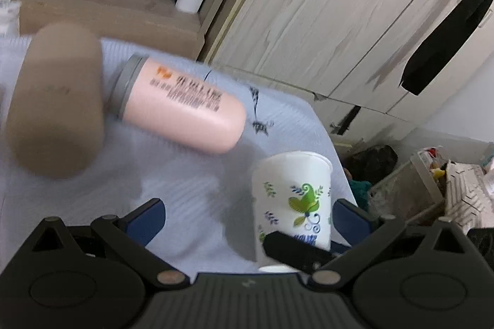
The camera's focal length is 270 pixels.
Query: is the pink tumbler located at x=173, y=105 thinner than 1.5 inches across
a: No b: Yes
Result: a
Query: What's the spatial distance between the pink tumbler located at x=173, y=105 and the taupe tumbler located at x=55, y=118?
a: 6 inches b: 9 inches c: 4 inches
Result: c
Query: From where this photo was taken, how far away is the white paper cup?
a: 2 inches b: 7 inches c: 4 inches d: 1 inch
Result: b
